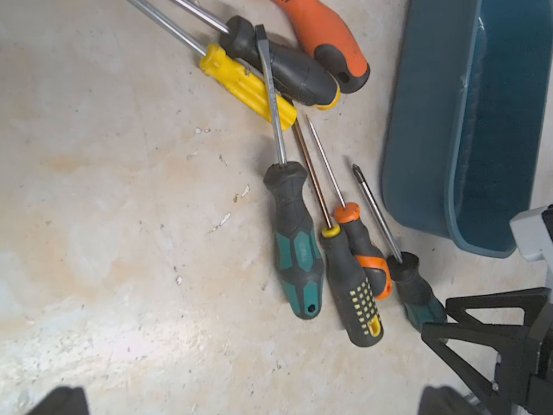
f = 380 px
range to the teal storage box at pixel (455, 84) from gripper tips - 0.263 m.
lateral correction for the teal screwdriver at pixel (299, 263) - Right.
the teal screwdriver at pixel (299, 263) distance to camera - 0.236 m.
